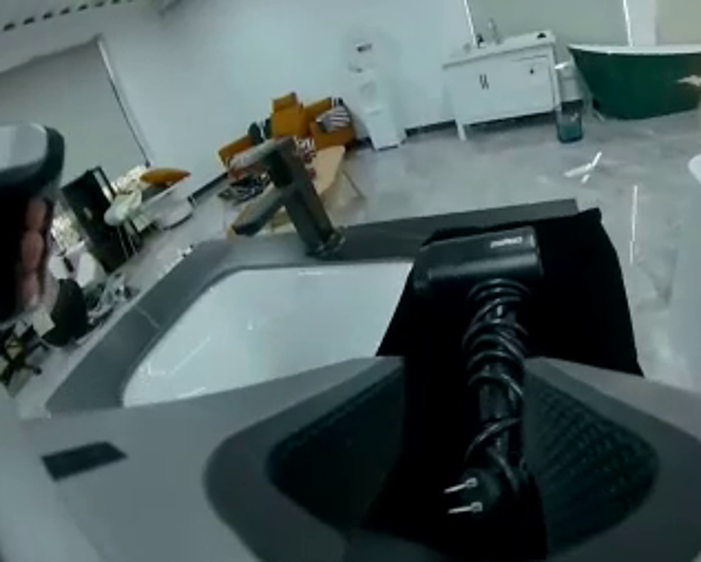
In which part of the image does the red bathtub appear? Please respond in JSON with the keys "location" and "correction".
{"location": "upper right", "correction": "The bathtub is dark green, not red."}

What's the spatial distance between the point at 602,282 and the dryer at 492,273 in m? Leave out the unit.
0.11

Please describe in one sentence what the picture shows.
A black hair dryer with its cord wound around the handle lies on black fabric beside a sink with a dark faucet, in a bright room with furniture in the background.

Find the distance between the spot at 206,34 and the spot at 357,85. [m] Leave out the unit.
2.42

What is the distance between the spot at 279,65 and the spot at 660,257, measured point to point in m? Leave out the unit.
4.28

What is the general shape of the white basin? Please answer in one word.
Rectangular

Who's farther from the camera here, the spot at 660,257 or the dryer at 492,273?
spot at 660,257

